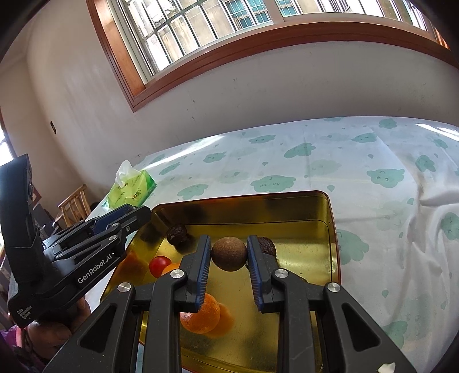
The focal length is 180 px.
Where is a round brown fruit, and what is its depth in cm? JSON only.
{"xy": [228, 253], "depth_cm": 10.7}
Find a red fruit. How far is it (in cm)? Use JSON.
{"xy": [158, 263], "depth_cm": 19.5}
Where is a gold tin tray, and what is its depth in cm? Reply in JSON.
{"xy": [297, 220], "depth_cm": 19.7}
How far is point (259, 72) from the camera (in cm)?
45.5
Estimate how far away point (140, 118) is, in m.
0.762
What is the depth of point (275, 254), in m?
0.160
